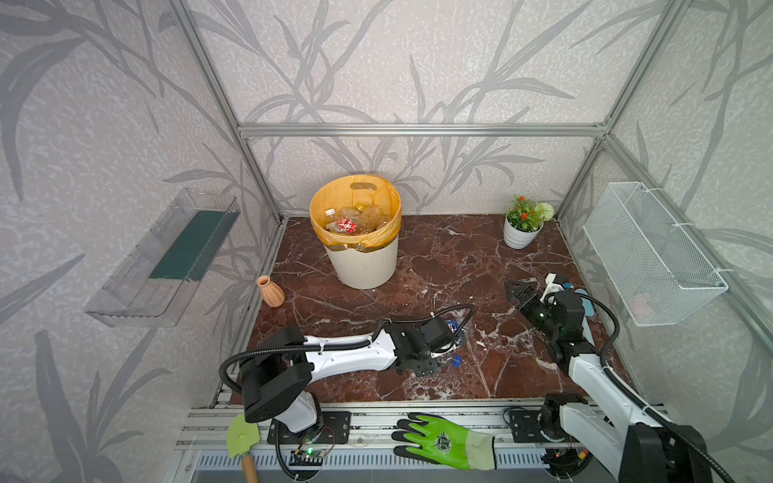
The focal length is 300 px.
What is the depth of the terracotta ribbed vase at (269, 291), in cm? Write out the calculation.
Endpoints: (256, 278), (282, 304)
True span ~ 11.8 cm
Apparent span = sqrt((282 - 256)**2 + (304 - 278)**2) = 37 px
Distance from the camera = focal length * true span / apparent span = 300 * 11.8 / 37 = 95.7 cm
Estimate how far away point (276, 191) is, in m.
1.17
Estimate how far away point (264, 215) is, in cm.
119.3
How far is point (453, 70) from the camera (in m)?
0.85
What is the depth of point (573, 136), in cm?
100.5
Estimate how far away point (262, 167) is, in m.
1.08
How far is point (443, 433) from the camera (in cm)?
73.2
